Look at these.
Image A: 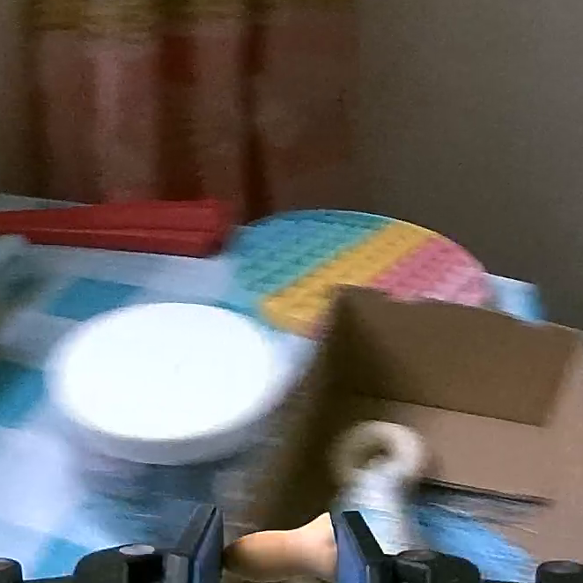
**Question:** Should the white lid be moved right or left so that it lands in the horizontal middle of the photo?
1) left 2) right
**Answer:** 2) right

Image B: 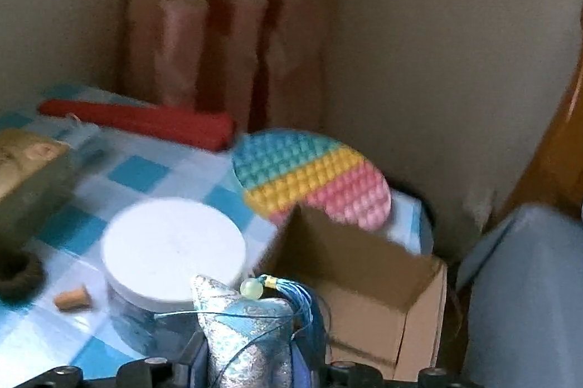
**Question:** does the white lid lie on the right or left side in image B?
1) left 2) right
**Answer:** 1) left

